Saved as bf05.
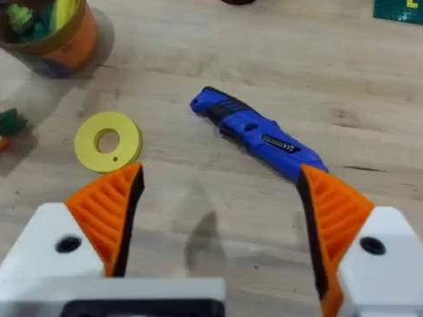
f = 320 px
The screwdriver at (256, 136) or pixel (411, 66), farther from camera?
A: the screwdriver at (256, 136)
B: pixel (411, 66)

B

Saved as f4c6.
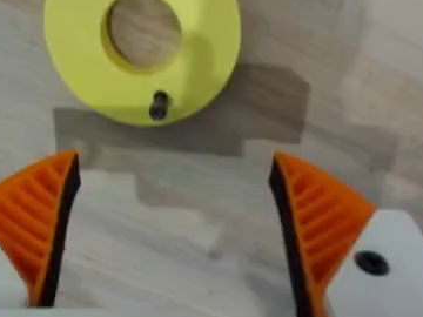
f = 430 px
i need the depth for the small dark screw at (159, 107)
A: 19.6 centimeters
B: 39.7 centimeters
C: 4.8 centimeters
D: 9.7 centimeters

A

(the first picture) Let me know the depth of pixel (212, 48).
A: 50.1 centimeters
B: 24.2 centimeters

A

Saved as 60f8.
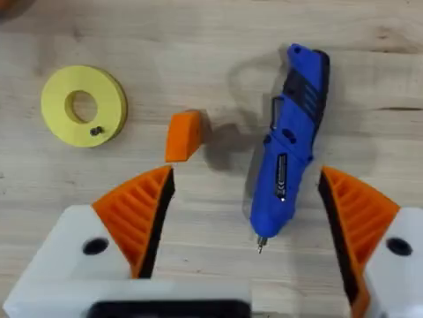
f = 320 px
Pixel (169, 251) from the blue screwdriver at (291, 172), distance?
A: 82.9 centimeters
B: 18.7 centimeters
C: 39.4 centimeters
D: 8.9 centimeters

B

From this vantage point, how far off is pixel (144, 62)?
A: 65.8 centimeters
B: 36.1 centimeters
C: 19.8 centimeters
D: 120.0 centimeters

B

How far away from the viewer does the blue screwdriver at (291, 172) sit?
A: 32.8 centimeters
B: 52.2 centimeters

A

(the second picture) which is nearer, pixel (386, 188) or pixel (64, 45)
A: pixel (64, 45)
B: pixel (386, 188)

A

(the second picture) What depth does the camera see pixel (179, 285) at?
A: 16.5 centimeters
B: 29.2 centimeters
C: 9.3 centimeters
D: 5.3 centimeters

B

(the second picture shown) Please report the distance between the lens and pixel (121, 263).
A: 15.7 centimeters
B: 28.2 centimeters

B

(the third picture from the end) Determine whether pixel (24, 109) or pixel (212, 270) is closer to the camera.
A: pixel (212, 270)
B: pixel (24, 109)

A

